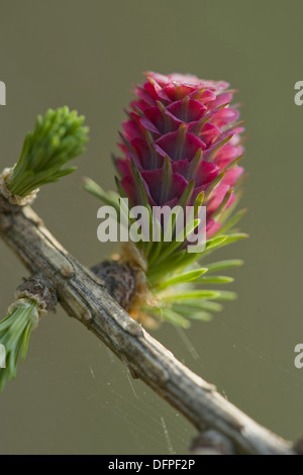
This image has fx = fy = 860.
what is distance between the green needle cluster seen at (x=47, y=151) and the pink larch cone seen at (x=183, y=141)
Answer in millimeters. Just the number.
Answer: 10
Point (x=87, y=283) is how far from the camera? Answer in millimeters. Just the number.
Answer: 65
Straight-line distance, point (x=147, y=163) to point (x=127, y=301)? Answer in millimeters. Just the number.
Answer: 12
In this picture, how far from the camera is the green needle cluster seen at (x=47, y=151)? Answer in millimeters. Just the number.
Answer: 63
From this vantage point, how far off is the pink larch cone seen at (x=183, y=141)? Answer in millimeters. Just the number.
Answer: 65
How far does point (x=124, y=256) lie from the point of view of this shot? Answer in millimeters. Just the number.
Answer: 73
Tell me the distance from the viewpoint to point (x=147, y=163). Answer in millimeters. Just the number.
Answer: 67
